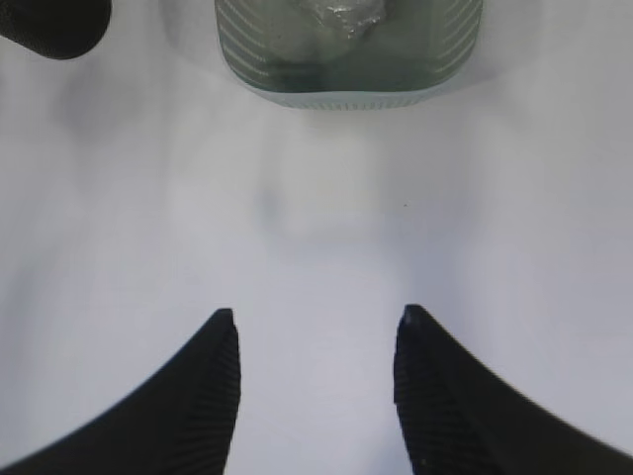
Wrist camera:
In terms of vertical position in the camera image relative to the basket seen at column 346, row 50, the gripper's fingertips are further down.
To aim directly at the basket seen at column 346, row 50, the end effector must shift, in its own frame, up.
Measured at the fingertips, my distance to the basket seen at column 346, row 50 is 28 centimeters.
